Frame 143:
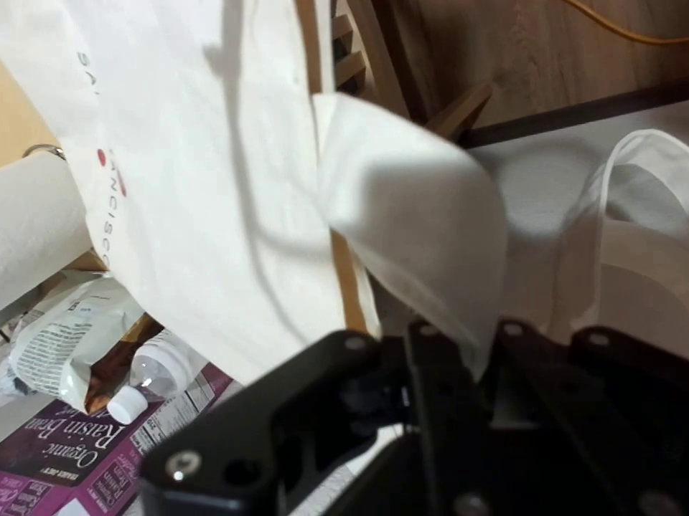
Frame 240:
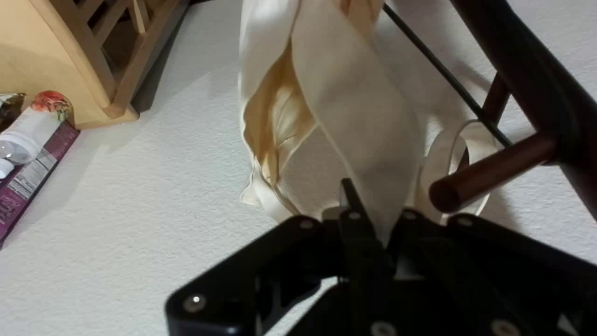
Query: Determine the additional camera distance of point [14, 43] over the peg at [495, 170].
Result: About 17.6 inches.
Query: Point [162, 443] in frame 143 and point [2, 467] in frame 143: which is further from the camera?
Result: Probably point [2, 467] in frame 143.
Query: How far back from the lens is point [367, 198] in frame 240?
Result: I'd say 5.7 inches.
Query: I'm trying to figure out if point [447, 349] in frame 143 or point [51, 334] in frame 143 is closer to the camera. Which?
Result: Point [447, 349] in frame 143 is nearer the lens.
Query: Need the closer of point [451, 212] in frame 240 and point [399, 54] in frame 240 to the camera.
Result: point [451, 212] in frame 240
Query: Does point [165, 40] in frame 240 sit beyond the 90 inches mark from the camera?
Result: No
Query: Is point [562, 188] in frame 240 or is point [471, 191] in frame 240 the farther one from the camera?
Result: Point [562, 188] in frame 240, by depth.
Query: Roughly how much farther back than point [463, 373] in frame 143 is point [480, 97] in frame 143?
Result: Point [480, 97] in frame 143 is 40.6 inches farther back.
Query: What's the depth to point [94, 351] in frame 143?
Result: It's about 23.1 inches away.
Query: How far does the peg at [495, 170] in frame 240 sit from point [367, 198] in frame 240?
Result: About 3.6 inches, straight-line.
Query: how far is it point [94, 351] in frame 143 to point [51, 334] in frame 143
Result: About 3.3 inches.
